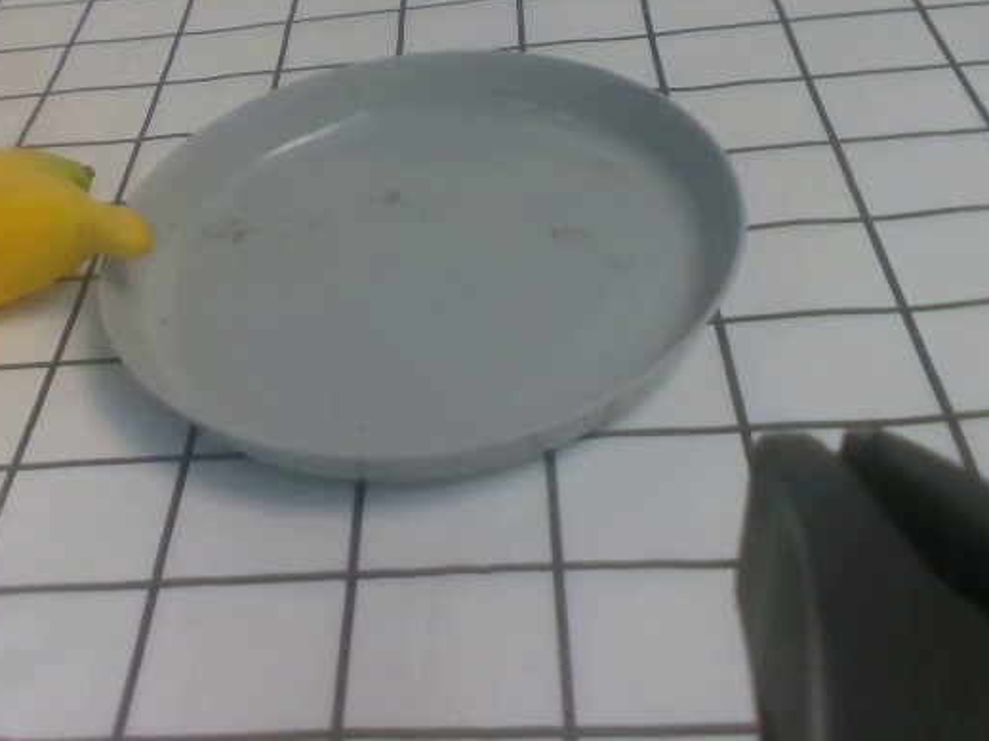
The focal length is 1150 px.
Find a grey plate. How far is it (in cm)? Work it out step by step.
Position in the image: (420, 265)
Edge pixels: (104, 324), (742, 211)
Span in pixels = √((742 − 104)² + (324 − 211)²) = 648 px
Real span ≈ 18.6 cm
Depth = focal length × real span / span in pixels = 1150 × 18.6 / 648 = 33.0 cm
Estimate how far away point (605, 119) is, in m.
0.386
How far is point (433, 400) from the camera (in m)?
0.312
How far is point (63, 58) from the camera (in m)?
0.502
